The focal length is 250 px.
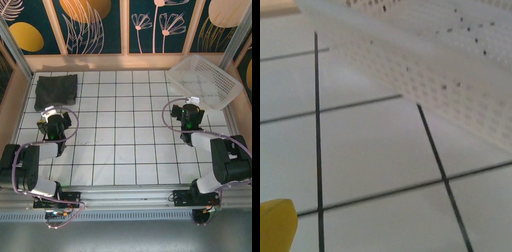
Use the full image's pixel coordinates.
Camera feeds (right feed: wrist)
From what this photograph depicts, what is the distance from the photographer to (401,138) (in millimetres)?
228

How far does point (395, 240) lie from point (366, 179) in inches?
2.09

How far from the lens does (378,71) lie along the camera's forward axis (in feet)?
0.776

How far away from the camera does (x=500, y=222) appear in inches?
6.95

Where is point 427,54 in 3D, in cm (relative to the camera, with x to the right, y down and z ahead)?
(2.4, -4.1, 14.1)

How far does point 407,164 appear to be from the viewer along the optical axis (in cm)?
21.2

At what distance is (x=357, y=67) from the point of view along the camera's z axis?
27.1 cm

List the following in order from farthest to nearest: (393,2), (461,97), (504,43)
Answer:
(393,2) > (504,43) > (461,97)

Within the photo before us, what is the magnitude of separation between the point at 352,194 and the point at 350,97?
0.106 meters

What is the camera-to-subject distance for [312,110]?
0.259 meters

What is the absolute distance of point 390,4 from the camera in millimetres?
358

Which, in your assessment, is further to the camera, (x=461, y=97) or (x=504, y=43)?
(x=504, y=43)

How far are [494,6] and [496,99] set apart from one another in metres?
0.251

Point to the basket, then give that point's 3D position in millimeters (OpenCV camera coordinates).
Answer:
(464,66), at (42, -32, 130)

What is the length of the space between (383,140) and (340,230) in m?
0.081

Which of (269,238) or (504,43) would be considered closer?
(269,238)

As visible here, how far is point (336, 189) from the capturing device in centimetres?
20.6

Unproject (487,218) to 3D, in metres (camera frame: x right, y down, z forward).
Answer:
(0.075, 0.069, 0.180)
